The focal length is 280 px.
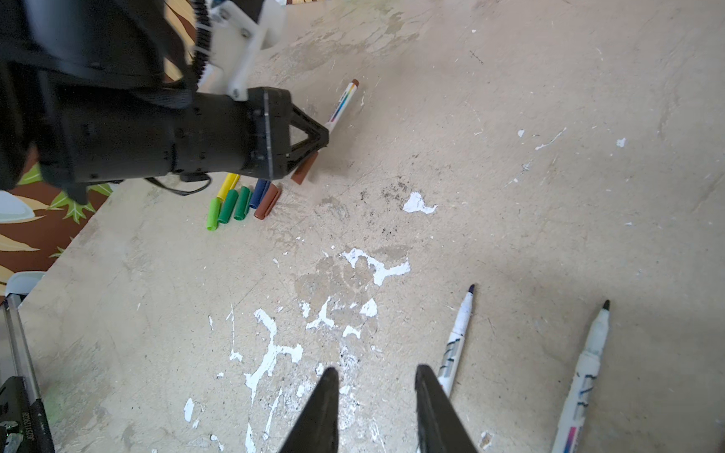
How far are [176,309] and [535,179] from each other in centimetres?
38.8

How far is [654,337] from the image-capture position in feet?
0.512

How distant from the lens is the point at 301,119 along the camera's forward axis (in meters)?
0.271

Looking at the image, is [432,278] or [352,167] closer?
[432,278]

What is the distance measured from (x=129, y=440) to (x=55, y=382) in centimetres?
17.5

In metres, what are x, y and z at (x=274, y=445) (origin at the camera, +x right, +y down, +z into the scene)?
(-0.066, 0.157, 0.220)

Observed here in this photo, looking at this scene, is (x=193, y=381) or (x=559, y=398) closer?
(x=559, y=398)

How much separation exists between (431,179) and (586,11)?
234 millimetres

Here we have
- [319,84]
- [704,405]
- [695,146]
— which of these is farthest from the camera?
[319,84]

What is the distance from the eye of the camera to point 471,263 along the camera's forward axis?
8.54 inches

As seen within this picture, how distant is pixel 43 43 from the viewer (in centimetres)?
13.6

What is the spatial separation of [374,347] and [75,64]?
0.234 meters

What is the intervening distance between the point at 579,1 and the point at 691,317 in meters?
0.306

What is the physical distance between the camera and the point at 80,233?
513mm

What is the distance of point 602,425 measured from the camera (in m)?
0.151

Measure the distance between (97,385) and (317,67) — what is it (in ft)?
1.549

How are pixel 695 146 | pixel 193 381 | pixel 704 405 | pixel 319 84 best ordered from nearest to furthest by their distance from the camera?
pixel 704 405, pixel 695 146, pixel 193 381, pixel 319 84

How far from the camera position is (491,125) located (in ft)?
0.861

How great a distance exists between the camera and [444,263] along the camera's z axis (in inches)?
8.88

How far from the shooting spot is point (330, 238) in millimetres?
284

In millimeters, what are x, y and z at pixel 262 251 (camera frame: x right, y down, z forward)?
(-109, 26, 315)

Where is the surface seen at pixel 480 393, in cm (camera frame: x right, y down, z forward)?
(7.7, 10.1, 18.0)

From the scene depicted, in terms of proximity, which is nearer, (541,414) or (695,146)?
(541,414)
